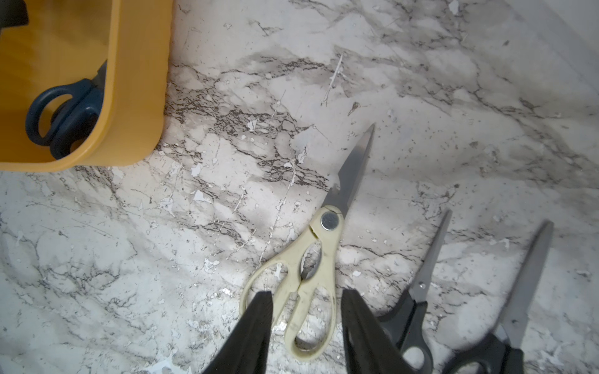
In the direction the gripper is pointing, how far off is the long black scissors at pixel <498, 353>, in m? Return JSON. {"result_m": 0.030}
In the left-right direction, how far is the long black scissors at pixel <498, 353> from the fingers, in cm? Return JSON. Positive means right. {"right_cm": 15.3}
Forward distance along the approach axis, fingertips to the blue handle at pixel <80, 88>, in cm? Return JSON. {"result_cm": 13.7}
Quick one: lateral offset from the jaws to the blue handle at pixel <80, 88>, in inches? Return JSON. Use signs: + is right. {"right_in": -7.8}
